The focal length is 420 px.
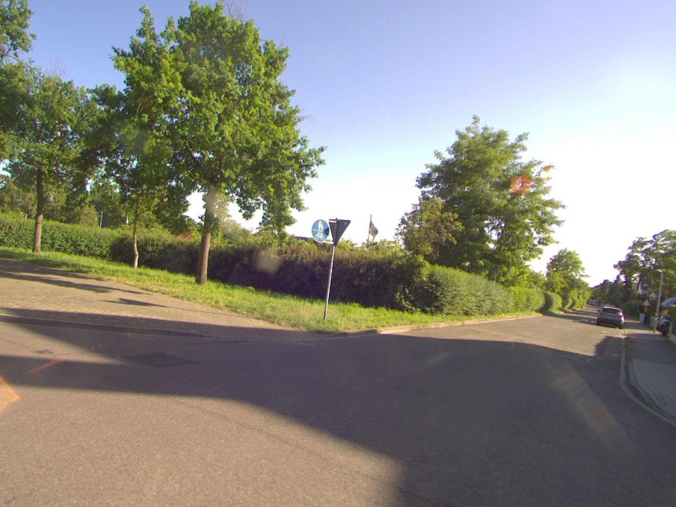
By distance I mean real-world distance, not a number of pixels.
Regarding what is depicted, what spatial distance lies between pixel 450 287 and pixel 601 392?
1010 cm

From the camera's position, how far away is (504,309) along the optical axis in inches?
1071

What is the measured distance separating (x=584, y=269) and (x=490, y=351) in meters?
67.6

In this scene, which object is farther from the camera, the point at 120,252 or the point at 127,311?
the point at 120,252

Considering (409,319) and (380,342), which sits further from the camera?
(409,319)

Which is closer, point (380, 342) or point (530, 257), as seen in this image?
point (380, 342)

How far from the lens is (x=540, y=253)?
27.8m

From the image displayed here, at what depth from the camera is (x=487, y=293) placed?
22.9 meters

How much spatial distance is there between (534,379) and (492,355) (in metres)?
2.05

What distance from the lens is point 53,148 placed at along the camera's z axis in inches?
786

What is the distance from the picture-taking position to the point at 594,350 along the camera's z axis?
1542 centimetres

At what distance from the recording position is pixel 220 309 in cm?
1161

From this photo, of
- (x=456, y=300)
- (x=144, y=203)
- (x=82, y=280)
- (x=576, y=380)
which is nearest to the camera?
(x=576, y=380)

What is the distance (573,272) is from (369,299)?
169ft

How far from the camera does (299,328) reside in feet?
35.0

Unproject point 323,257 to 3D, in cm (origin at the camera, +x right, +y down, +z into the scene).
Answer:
(-79, 21, 2169)

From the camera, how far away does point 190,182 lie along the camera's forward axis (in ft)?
49.5

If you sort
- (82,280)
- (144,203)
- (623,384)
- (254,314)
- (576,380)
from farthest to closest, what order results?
1. (144,203)
2. (82,280)
3. (254,314)
4. (623,384)
5. (576,380)

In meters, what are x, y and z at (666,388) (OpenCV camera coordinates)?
(6.65, 2.66, 8.75)

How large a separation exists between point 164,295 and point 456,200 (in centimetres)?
2082

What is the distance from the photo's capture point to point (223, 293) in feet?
47.4

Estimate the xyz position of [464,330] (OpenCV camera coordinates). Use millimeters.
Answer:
(4723, 2785, 15831)

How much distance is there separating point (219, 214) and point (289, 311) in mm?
3534
